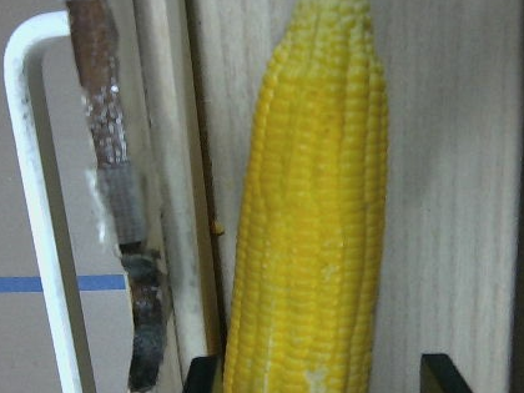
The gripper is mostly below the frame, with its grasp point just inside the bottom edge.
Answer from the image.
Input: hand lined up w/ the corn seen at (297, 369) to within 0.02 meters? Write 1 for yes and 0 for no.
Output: 1
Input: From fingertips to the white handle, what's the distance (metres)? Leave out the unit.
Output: 0.130
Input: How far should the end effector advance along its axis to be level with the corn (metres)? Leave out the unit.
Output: 0.027
